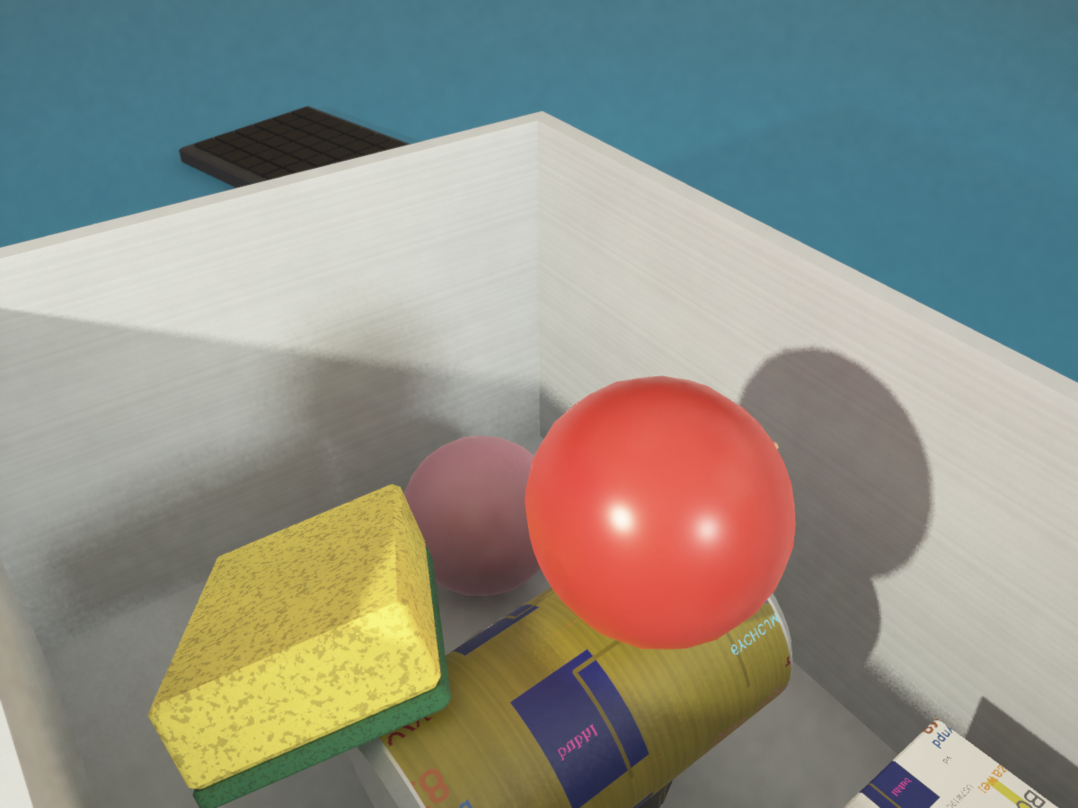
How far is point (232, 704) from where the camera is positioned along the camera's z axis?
245mm

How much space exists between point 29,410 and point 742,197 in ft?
1.788

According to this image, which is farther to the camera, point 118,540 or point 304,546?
point 118,540

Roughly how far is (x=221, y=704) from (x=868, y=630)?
0.221 m

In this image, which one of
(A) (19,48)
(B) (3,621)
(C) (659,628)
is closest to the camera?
(C) (659,628)

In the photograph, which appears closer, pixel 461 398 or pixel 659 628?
pixel 659 628

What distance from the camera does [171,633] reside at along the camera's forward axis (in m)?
0.407

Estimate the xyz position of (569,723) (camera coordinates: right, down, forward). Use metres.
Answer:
(0.008, 0.084, 0.259)

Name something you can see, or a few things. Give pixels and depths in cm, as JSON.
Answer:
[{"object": "sponge", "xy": [304, 650], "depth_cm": 24.5}]

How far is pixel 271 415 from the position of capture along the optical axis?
40.8 cm

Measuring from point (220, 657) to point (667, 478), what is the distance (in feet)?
0.414

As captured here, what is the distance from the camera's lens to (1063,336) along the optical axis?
1.935ft

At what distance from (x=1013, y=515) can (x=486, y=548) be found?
0.614 feet

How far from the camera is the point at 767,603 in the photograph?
0.287 m

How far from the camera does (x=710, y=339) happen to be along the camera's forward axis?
367mm

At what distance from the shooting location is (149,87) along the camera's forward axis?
955 millimetres

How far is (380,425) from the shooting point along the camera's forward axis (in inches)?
17.51

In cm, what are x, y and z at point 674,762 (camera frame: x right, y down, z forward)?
(3.8, 10.0, 27.6)
